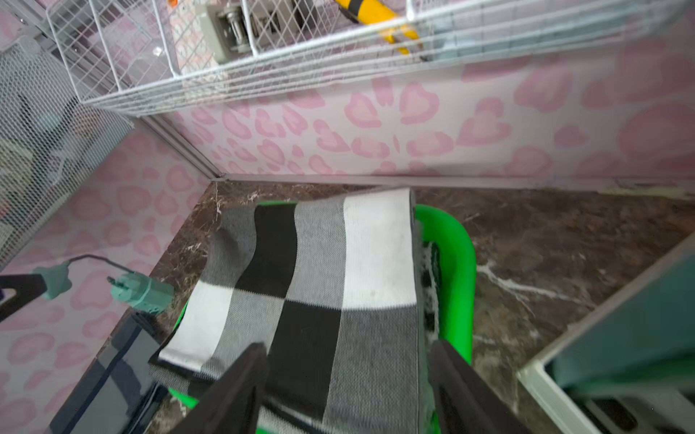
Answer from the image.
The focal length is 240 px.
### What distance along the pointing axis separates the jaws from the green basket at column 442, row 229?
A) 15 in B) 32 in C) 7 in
C

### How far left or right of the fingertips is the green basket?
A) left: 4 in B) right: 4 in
B

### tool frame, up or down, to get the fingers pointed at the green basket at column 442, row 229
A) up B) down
B

